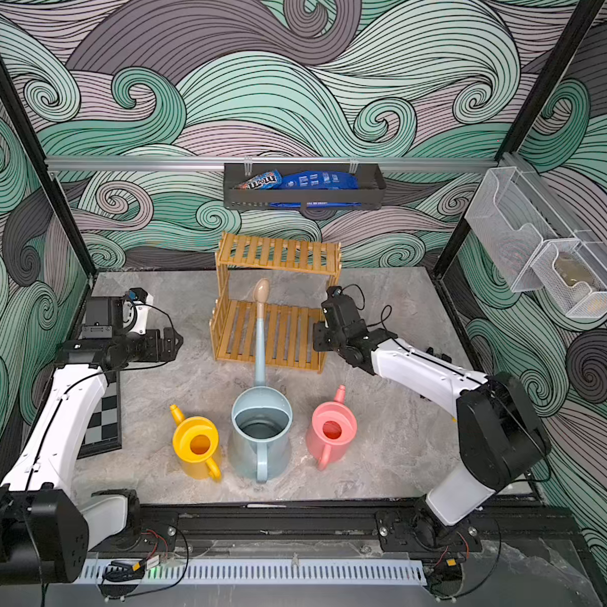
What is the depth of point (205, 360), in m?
1.013
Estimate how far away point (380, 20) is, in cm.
75.4
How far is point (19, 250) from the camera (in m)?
0.905
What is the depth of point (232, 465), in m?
0.825
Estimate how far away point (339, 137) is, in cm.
93.6
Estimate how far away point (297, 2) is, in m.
0.731
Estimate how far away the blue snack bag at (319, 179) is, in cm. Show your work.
Actual span ≈ 19.8 cm
Edge pixels: (281, 179), (357, 179)
Span in pixels = 357 - 281 = 76 px
Focal length ≈ 370 px
Depth = focal length * actual span / span in pixels = 370 * 19.8 / 76 = 96.4 cm
